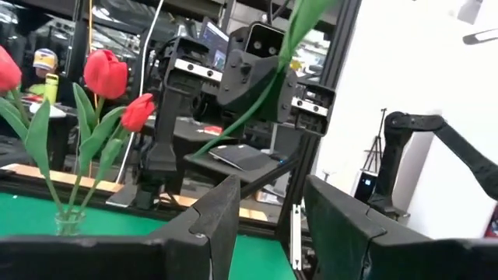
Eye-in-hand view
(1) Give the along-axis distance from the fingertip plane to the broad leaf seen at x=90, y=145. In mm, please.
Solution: I'd say 175 mm.
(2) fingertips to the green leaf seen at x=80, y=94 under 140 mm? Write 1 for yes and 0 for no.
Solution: 0
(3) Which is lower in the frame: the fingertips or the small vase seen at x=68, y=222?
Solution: In the frame, the small vase seen at x=68, y=222 appears lower than the fingertips.
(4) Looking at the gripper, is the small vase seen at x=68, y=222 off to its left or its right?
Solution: Should be left.
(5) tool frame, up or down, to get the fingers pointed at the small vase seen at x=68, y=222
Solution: Go down.
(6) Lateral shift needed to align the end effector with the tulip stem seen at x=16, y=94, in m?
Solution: Roughly 0.247 m left.
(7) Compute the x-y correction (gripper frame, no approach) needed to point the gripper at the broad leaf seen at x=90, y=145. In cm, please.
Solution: The gripper should go 19.7 cm left and 4.6 cm down.
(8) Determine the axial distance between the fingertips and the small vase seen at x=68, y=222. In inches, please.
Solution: Roughly 7.2 in ahead of the tips.
